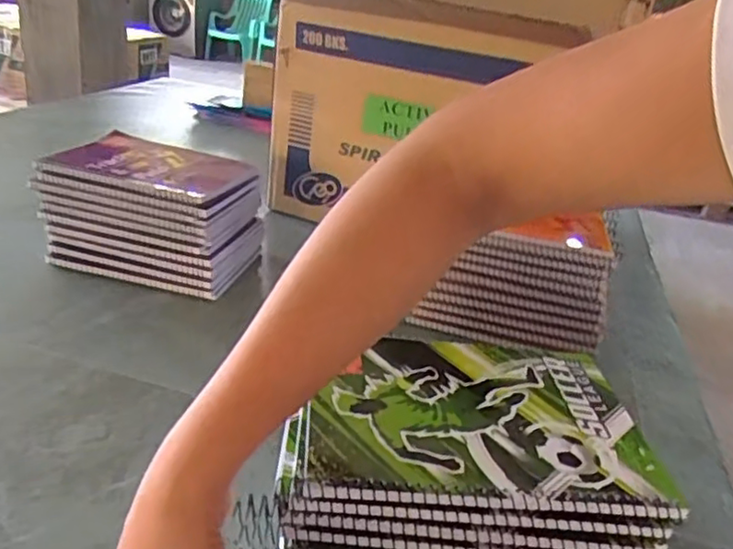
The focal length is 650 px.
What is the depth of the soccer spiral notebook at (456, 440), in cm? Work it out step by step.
Endpoints: (278, 469), (683, 497)
Actual size ≈ 24.3 cm
Apparent size = √((683 - 278)² + (497 - 469)²) = 406 px
Depth = focal length × actual size / apparent size = 650 × 24.3 / 406 = 38.9 cm
